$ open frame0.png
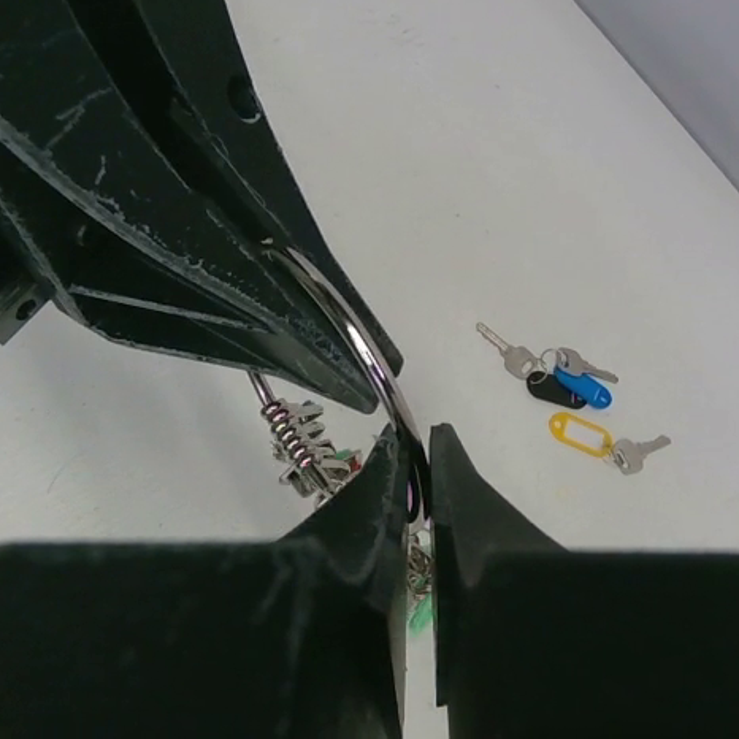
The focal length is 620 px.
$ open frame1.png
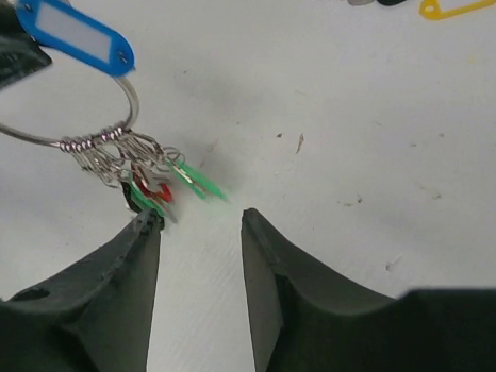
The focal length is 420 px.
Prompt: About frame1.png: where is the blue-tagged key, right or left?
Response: Left.

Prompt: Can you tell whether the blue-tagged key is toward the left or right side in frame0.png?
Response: Right.

